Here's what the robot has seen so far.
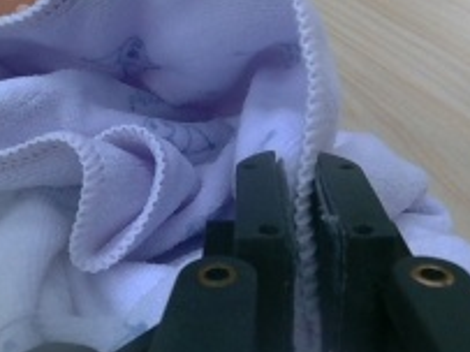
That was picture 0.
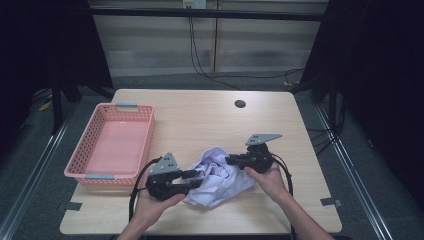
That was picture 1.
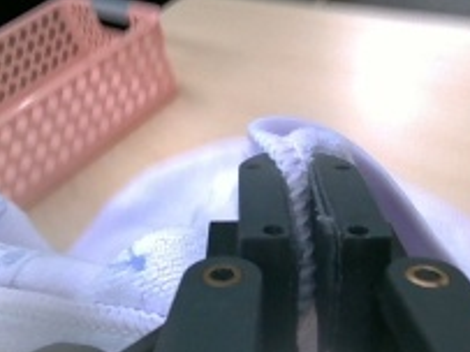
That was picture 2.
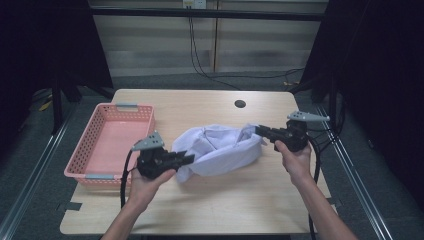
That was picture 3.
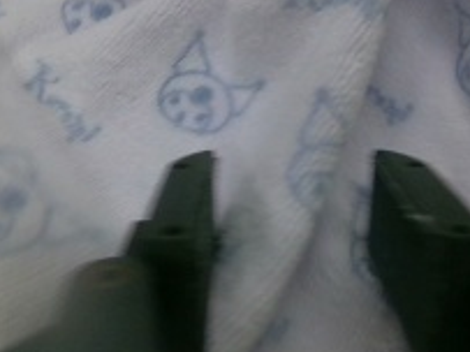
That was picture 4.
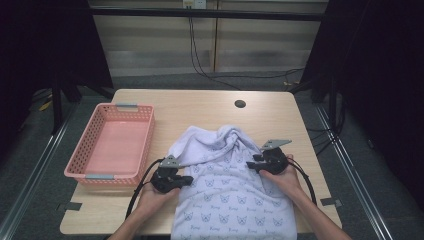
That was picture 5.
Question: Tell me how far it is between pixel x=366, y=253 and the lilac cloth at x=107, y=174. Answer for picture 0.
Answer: Roughly 0.070m

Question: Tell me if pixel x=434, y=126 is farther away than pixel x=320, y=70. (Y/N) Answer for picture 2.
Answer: N

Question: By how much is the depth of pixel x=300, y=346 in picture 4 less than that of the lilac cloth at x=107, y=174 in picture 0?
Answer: 0.027m

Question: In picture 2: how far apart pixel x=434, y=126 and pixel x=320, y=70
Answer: Roughly 0.136m

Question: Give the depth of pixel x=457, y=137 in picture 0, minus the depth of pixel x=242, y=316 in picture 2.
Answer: 0.144m

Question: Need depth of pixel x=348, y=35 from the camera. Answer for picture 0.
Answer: Roughly 0.260m

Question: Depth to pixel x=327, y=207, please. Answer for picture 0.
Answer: Roughly 0.088m

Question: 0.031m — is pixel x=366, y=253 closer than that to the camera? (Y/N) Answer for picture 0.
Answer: N

